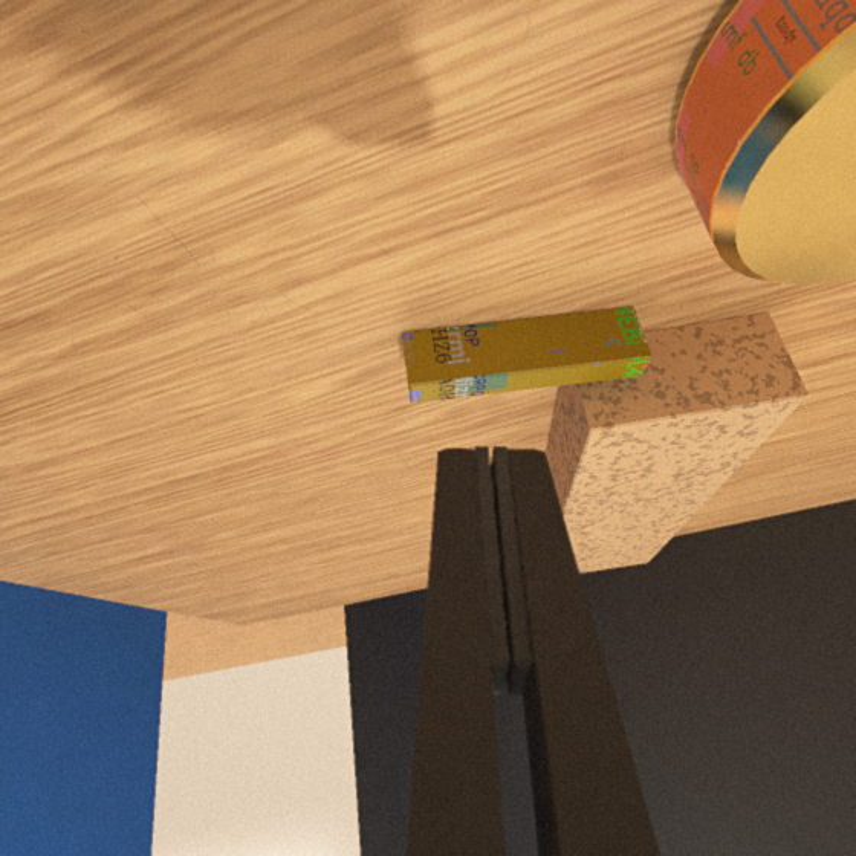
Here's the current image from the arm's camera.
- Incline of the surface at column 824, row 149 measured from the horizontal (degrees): 0
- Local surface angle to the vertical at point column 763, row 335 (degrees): 0
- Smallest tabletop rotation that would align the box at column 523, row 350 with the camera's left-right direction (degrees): 1
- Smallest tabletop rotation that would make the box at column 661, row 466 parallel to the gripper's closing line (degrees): 84
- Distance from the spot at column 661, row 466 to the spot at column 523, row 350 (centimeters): 10
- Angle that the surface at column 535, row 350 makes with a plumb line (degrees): 0
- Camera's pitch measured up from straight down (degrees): 63
